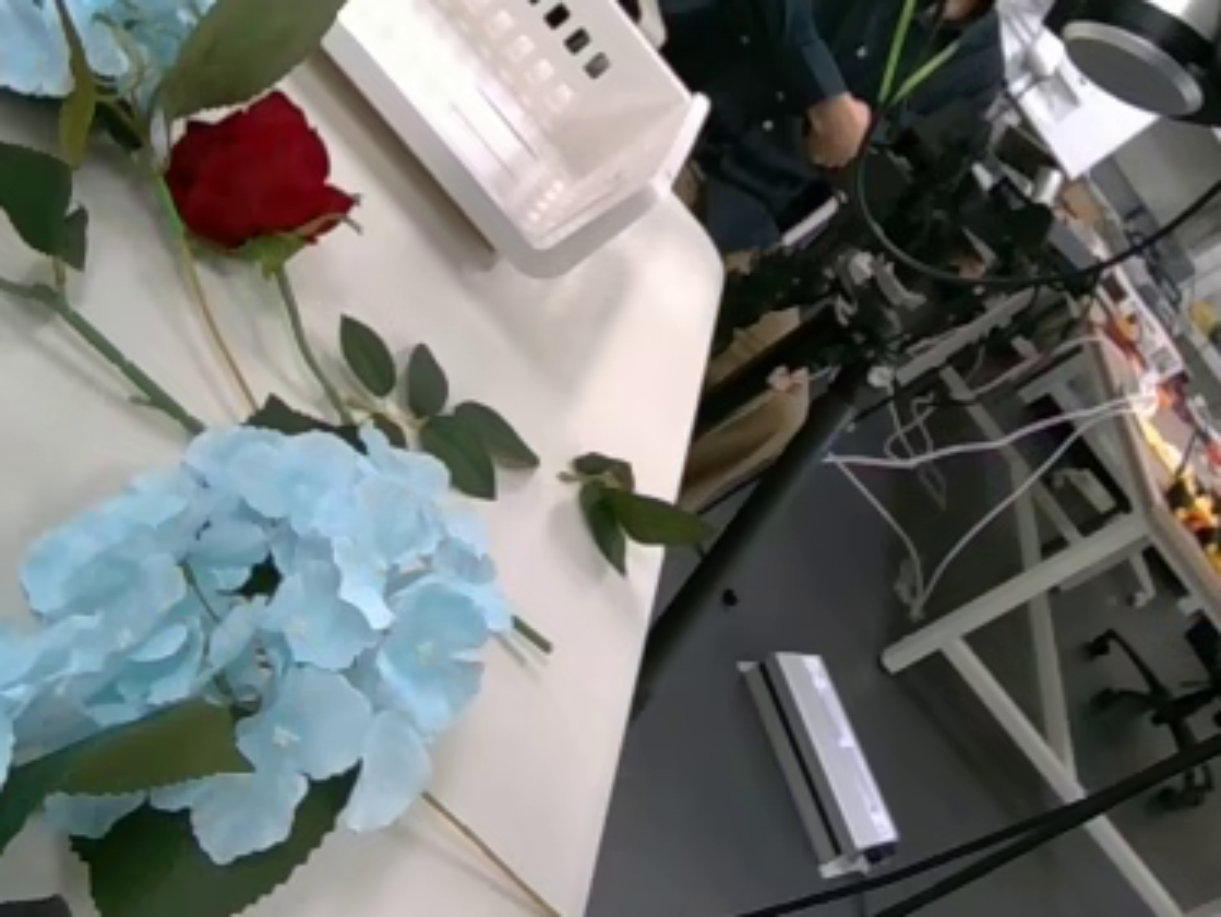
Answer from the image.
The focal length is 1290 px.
Input: Quick check: width of the red rose at (270, 165)? Spell it out.
Output: Three inches
Input: How far away does the hydrangea at (129, 14) sit from the point where this was shot? Spell it out.
Output: Twenty-two inches
